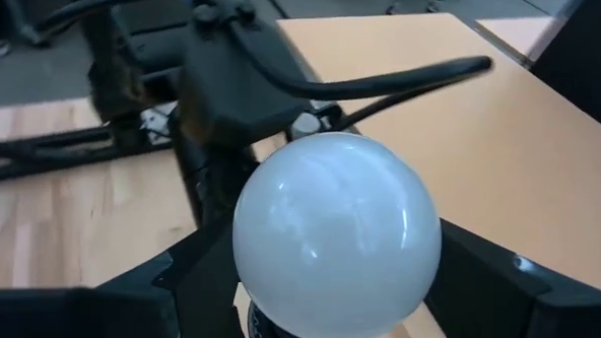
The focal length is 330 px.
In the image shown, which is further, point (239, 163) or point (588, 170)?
point (588, 170)

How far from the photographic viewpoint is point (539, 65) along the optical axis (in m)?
1.11

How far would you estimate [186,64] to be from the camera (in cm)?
17.3

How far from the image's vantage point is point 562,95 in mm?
983

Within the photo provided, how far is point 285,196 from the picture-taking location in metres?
0.09

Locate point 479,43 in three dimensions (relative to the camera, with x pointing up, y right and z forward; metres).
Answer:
(0.435, 0.619, 1.125)

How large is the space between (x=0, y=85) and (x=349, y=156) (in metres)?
2.36

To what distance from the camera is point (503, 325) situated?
65mm

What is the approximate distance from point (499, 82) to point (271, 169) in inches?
43.00

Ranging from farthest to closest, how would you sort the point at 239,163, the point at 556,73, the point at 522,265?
the point at 556,73 → the point at 239,163 → the point at 522,265

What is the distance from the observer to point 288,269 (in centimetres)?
8.1

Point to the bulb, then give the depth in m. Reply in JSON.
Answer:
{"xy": [336, 234], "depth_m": 0.080}

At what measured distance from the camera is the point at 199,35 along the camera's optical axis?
0.576 ft

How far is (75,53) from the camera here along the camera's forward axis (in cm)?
203.8

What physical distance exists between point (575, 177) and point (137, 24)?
35.73 inches

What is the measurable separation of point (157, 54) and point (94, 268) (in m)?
0.37

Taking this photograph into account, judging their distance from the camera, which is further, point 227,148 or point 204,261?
point 227,148

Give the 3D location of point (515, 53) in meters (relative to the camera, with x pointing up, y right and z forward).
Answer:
(0.471, 0.873, 1.323)
